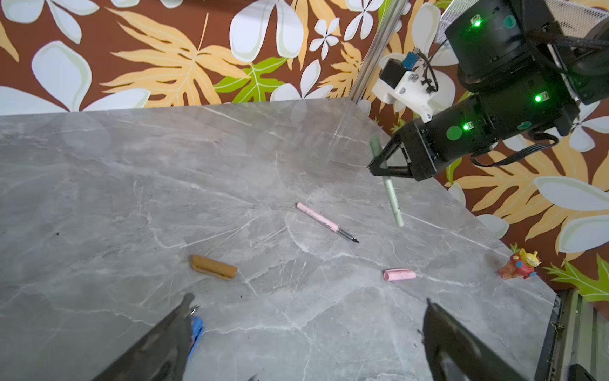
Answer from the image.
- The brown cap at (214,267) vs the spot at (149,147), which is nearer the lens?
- In this photo, of the brown cap at (214,267) and the spot at (149,147), the one closer to the camera is the brown cap at (214,267).
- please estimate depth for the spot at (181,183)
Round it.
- The spot at (181,183) has a depth from the camera of 38 centimetres.
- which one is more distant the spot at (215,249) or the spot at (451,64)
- For the spot at (215,249) versus the spot at (451,64), the deeper object is the spot at (451,64).
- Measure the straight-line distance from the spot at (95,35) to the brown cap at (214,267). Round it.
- The real-world distance between the spot at (95,35) and the brown cap at (214,267) is approximately 37 centimetres.
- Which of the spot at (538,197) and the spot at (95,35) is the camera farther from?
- Of the spot at (538,197) and the spot at (95,35), the more remote from the camera is the spot at (538,197).
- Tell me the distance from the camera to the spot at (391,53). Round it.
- The spot at (391,53) sits 70 centimetres from the camera.
